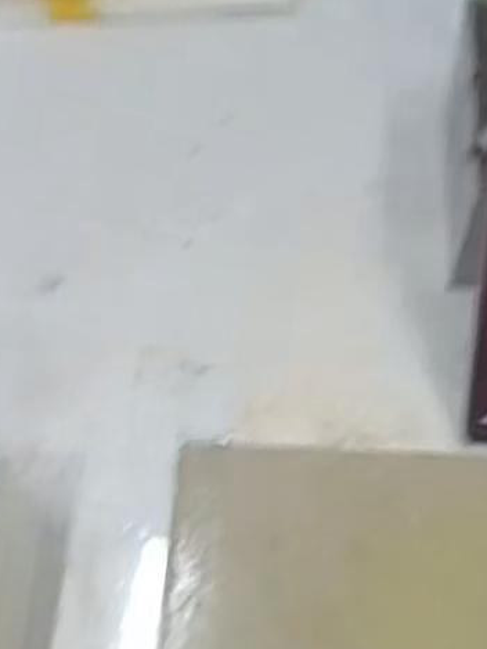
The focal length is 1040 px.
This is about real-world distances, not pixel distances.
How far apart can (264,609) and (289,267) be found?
0.527ft

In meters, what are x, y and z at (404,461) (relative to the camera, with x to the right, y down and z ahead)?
(0.068, 0.058, 0.435)

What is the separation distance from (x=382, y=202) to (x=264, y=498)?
15.7 cm

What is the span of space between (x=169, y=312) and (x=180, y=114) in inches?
4.30

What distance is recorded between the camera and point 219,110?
52.3 cm

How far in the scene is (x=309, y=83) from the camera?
0.526 meters

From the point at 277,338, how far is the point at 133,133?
131mm

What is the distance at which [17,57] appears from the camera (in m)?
0.539

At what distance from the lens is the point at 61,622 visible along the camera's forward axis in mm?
413

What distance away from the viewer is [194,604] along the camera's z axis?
0.411 meters

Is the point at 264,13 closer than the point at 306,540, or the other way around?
the point at 306,540

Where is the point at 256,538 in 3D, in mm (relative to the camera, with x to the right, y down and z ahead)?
(5, 88, 420)

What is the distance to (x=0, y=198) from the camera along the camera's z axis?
50.6 centimetres

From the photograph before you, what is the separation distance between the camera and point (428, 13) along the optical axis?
1.755 ft

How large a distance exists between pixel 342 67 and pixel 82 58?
131 mm

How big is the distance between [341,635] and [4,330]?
20.3 centimetres

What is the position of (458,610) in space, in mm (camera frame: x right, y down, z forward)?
(85, 113, 402)

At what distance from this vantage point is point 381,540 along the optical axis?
41.7cm

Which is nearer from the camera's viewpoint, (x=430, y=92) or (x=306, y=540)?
(x=306, y=540)

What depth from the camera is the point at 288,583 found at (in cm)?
41.0
